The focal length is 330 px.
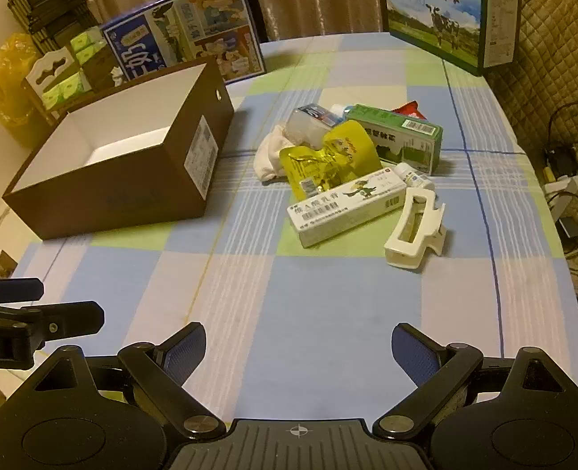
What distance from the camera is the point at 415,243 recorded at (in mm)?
292

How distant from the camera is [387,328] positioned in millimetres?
275

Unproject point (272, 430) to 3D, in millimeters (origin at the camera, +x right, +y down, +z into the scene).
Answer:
(-3, 36, 54)

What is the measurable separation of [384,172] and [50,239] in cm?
54.1

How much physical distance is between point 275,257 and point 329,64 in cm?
46.2

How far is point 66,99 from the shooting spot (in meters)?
1.110

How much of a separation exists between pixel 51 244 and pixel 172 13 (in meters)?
0.467

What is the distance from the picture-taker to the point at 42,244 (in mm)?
474

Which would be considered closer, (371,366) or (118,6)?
(371,366)

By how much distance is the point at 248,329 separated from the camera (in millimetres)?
305

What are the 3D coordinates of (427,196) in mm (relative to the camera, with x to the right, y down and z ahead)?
(142, -41, 323)

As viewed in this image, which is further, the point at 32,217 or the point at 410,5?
the point at 410,5

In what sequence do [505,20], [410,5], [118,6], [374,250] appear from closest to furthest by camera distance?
[374,250], [505,20], [410,5], [118,6]

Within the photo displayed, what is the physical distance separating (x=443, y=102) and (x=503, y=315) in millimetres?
359

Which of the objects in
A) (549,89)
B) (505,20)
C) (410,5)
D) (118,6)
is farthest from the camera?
(118,6)

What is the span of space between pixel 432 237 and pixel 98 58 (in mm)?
1504

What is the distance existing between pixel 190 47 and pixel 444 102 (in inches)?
18.75

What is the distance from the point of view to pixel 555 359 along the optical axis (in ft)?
0.686

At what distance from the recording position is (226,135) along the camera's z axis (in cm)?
51.9

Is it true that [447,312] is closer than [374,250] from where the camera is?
Yes

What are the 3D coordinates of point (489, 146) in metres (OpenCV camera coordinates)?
(0.272, -0.123, 0.386)

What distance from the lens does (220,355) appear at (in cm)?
29.2

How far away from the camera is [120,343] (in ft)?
1.054
